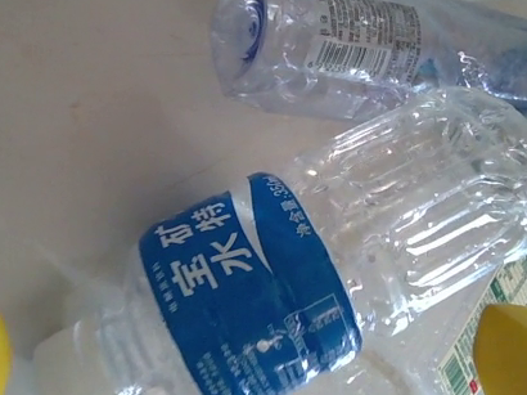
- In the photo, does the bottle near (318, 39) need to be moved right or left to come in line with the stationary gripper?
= left
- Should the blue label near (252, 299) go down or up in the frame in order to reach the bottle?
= up
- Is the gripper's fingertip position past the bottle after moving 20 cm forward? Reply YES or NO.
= YES
